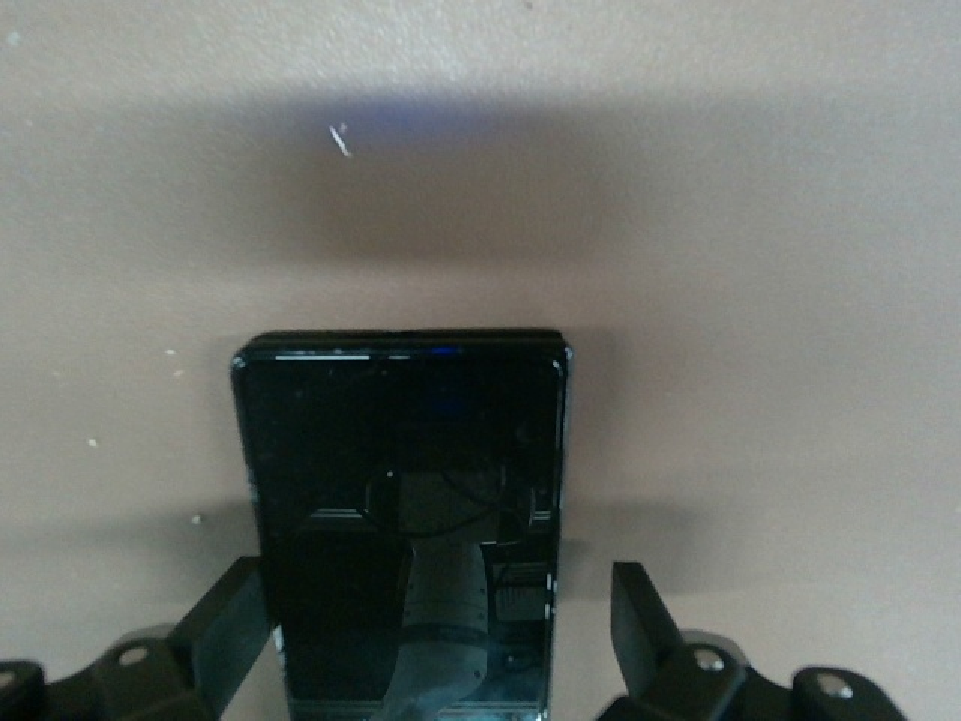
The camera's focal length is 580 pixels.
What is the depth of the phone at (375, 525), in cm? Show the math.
Actual size ≈ 6.9 cm
Endpoints: (259, 525), (559, 525)
Apparent size = 559 − 259 = 300 px
Distance = focal length × actual size ÷ apparent size = 580 × 6.9 ÷ 300 = 13.3 cm
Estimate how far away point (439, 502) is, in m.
0.13
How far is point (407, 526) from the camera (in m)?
0.13
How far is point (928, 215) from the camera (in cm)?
12.1
